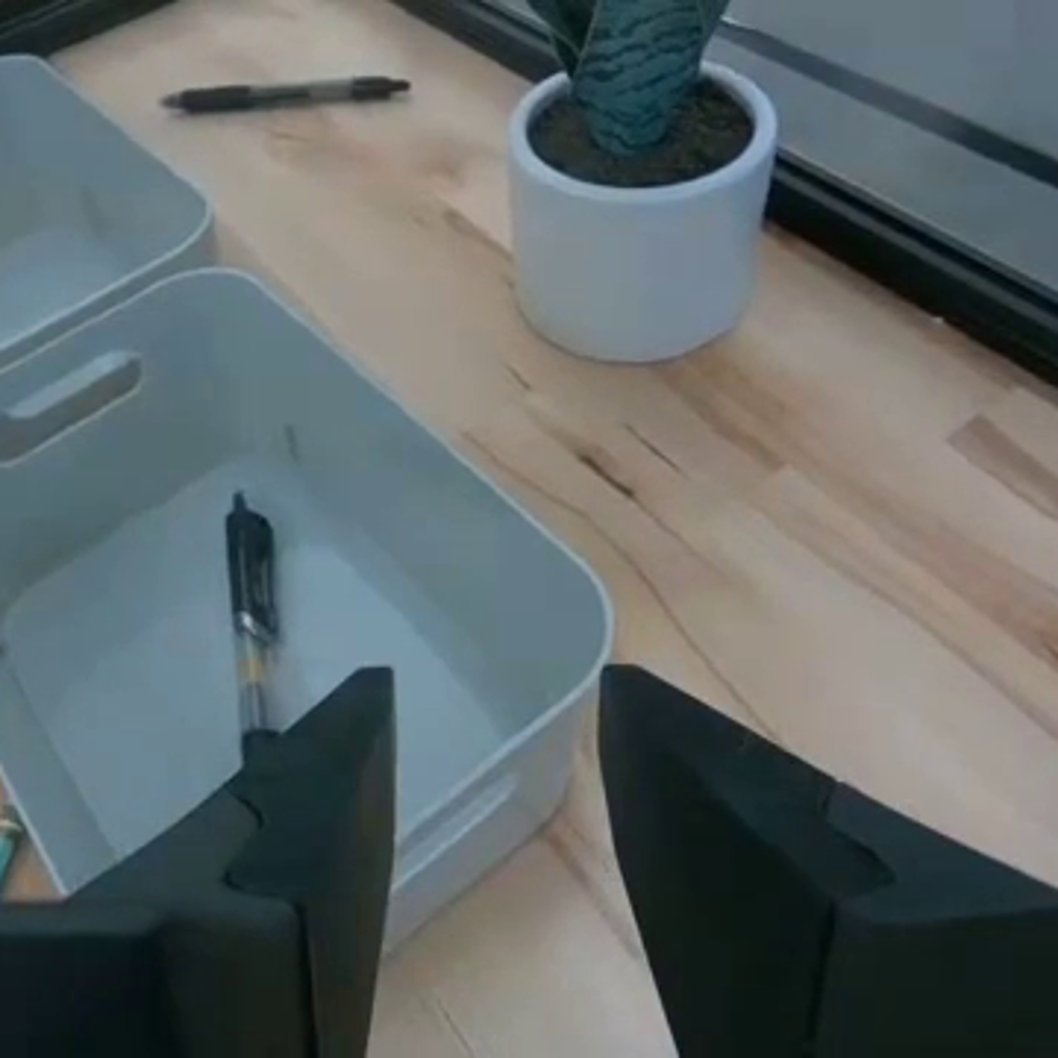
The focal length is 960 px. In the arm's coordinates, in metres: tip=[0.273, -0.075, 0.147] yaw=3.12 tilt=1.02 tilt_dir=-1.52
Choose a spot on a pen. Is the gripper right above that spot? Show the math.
Pen: pixel (248, 530)
Where the gripper would land: (520, 1007)
Gap right in the picture ≈ -0.083 m
Gap up in the picture ≈ 0.148 m
Picture right, in the arm's axes = (cos(yaw), sin(yaw)) = (cos(3.12), sin(3.12)) = (-1.000, 0.022)
Picture up, in the arm's axes = (-sin(yaw), cos(yaw)) = (-0.022, -1.000)
Move = gap right × picture right + gap up × picture up = -0.083 × (-1.000, 0.022) + 0.148 × (-0.022, -1.000) = (0.080, -0.150) m
Goal = tip + move = (0.273, -0.075) + (0.080, -0.150) = (0.353, -0.225) m
Distance to move = √(0.080² + (-0.150)²) = 0.170 m
Lined up (within 0.02 m)? 0.170 ≥ 0.02, so no
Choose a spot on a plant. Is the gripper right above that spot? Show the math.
Plant: pixel (633, 98)
Where the gripper would land: (520, 1007)
Gap right in the picture ≈ 0.055 m
Gap up in the picture ≈ 0.249 m
Picture right, in the arm's axes = (cos(yaw), sin(yaw)) = (cos(3.12), sin(3.12)) = (-1.000, 0.022)
Picture up, in the arm's axes = (-sin(yaw), cos(yaw)) = (-0.022, -1.000)
Move = gap right × picture right + gap up × picture up = 0.055 × (-1.000, 0.022) + 0.249 × (-0.022, -1.000) = (-0.060, -0.248) m
Goal = tip + move = (0.273, -0.075) + (-0.060, -0.248) = (0.213, -0.323) m
Distance to move = √((-0.060)² + (-0.248)²) = 0.255 m
Lined up (within 0.02 m)? 0.255 ≥ 0.02, so no
